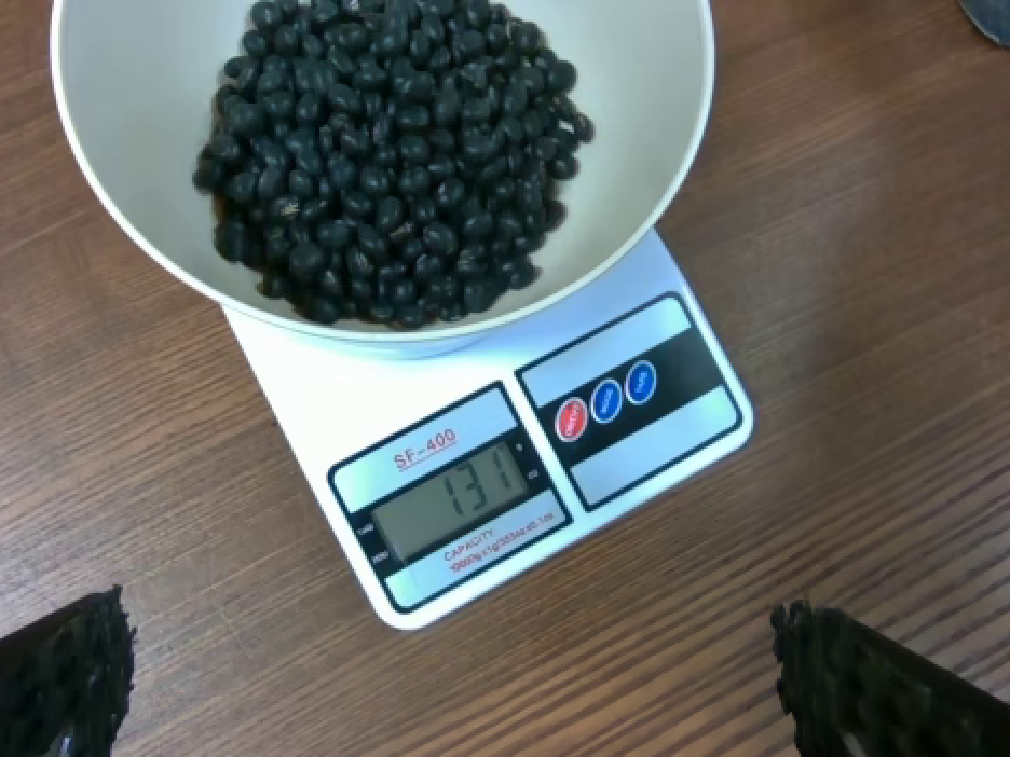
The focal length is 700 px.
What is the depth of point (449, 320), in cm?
22.2
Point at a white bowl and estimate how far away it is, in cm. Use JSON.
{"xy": [141, 50], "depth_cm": 20.2}
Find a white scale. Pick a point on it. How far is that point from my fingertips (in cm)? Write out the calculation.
Where the fingertips would meet: pixel (466, 637), depth ~ 9.5 cm
White scale: pixel (478, 451), depth ~ 24.3 cm
Forward = object depth - fingertip depth = 24.3 - 9.5 = 14.8 cm
Right of the fingertips ~ 0.2 cm
Down from the fingertips ~ -1.2 cm
Straight-line distance = sqrt(forward**2 + right**2 + down**2) = sqrt(14.8**2 + 0.2**2 + (-1.2)**2) = 14.8 cm
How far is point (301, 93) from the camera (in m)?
0.23
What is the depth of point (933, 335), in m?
0.28
